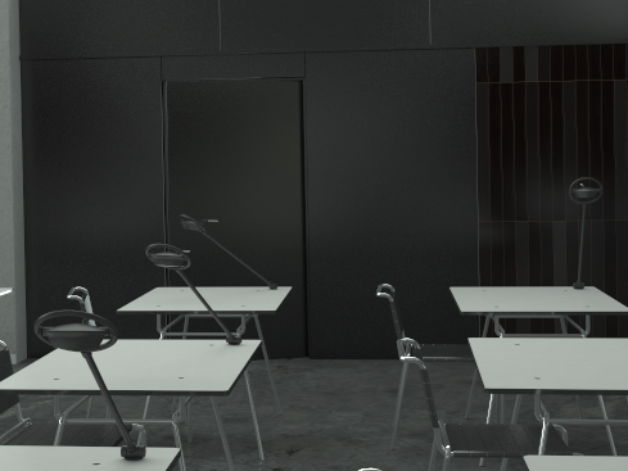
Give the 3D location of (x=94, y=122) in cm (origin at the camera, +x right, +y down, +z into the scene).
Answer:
(-144, -74, 738)

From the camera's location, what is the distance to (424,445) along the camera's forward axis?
17.1ft

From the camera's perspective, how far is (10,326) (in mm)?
7302

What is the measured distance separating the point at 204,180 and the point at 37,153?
116 cm

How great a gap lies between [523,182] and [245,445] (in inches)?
113

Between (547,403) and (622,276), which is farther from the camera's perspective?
(622,276)

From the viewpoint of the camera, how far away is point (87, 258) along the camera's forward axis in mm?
7453

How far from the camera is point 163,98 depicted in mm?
7373

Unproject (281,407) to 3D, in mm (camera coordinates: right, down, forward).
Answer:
(-171, 898, 6021)

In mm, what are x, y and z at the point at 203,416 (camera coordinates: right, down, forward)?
(-564, 918, 5827)

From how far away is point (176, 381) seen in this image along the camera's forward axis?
336 centimetres

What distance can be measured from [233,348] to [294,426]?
175cm

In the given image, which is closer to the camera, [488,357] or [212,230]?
[488,357]

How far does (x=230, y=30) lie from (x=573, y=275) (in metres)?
2.67

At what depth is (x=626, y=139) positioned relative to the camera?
7.16 metres

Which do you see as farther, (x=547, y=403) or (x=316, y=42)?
(x=316, y=42)

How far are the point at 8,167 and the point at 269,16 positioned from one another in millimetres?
1939

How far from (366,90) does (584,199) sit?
1522mm

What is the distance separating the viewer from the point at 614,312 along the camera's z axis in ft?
15.7

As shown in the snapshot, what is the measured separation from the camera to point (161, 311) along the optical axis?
194 inches

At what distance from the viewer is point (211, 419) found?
227 inches

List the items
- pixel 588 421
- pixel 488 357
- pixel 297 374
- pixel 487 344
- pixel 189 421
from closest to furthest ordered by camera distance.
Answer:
pixel 588 421 < pixel 488 357 < pixel 487 344 < pixel 189 421 < pixel 297 374

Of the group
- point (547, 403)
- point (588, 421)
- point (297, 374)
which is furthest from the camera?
point (297, 374)
